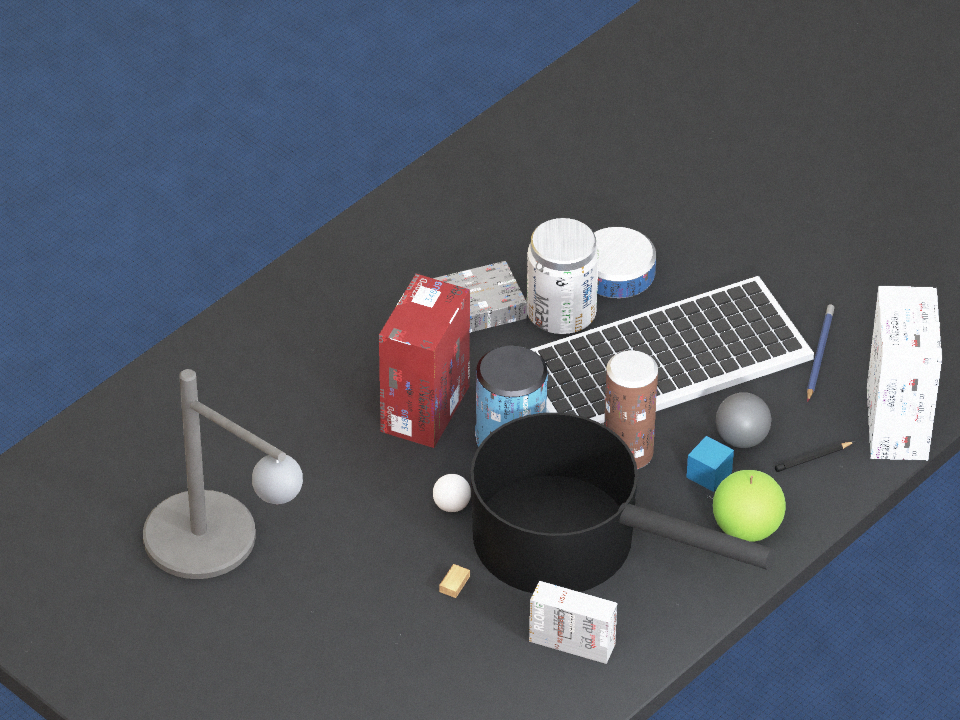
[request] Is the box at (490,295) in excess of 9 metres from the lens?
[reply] Nope
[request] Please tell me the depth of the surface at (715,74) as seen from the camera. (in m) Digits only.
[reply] 4.35
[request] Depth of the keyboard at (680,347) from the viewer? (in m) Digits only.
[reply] 4.01
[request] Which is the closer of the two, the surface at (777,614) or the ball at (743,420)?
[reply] ball at (743,420)
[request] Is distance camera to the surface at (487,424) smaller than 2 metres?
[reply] Nope
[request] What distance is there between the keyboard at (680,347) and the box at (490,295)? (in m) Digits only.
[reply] 0.22
